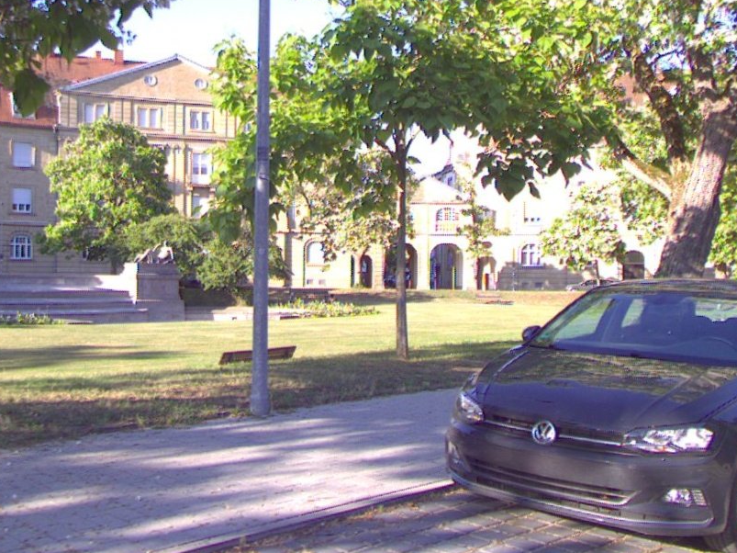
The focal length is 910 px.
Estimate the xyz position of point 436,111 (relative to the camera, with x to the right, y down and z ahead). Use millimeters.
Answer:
(740, -1806, 10589)

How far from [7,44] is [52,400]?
3097 mm

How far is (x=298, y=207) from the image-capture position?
248 feet

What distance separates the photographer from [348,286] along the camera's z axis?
243ft

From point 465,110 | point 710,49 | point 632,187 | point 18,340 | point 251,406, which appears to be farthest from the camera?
point 632,187

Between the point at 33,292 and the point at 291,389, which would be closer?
the point at 291,389

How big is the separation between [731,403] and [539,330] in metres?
1.63

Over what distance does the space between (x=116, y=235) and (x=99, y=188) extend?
3.40 m

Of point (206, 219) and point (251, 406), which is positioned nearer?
point (251, 406)

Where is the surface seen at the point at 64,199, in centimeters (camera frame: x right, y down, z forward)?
(-2205, -535, 6381)

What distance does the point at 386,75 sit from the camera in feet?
35.3

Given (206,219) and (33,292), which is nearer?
(206,219)

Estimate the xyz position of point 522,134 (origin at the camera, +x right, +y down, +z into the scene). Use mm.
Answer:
(1941, -1758, 12196)

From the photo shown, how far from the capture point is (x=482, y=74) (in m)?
11.4

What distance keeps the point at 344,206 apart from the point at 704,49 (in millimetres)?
9568

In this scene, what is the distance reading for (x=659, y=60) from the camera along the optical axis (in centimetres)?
2375

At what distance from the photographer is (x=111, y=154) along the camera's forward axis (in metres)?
63.2

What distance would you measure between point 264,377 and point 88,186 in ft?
185

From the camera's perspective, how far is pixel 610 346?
19.9ft

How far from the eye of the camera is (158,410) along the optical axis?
26.0ft

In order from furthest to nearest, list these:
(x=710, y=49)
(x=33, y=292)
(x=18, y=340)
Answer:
1. (x=33, y=292)
2. (x=18, y=340)
3. (x=710, y=49)

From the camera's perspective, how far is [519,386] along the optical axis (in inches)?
221

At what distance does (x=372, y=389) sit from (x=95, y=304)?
144 ft
